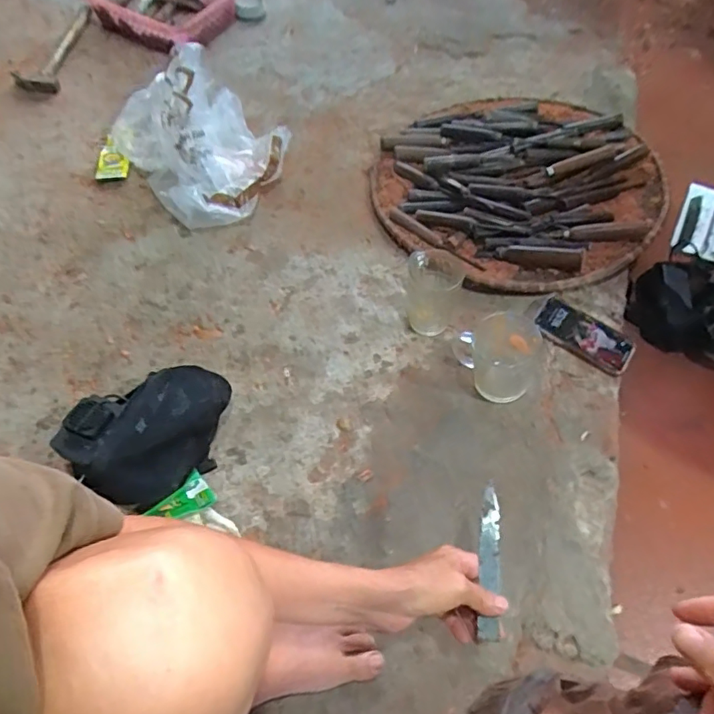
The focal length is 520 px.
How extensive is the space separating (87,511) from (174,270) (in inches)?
26.35

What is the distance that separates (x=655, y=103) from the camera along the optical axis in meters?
1.14

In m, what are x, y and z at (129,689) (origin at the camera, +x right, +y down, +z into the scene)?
(-0.078, 0.114, 0.179)

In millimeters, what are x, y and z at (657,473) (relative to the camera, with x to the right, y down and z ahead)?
(436, 169, 758)

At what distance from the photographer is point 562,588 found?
0.58 meters

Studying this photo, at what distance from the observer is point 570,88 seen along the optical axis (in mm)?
1077

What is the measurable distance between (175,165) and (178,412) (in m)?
0.47

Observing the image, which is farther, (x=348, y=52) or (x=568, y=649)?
(x=348, y=52)

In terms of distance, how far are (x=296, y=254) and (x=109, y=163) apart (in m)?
0.38

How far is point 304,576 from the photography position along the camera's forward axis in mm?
433

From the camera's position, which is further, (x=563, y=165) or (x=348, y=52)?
(x=348, y=52)

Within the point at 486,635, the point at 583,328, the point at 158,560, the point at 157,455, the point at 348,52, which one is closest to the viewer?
the point at 158,560

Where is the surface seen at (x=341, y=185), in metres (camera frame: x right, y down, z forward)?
(-0.029, -0.313, 0.957)

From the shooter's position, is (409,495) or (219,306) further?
(219,306)

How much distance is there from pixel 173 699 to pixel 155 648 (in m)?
0.02

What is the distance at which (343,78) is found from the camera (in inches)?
43.01

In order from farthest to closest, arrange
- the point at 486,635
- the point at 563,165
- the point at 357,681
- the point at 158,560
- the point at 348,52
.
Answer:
1. the point at 348,52
2. the point at 563,165
3. the point at 357,681
4. the point at 486,635
5. the point at 158,560

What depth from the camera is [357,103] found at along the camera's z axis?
1.08 metres

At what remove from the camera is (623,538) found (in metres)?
0.70

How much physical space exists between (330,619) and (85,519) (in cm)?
27.9

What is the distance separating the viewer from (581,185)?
88.3 centimetres

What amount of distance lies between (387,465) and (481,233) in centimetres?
41.8

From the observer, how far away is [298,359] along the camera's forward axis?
30.19 inches
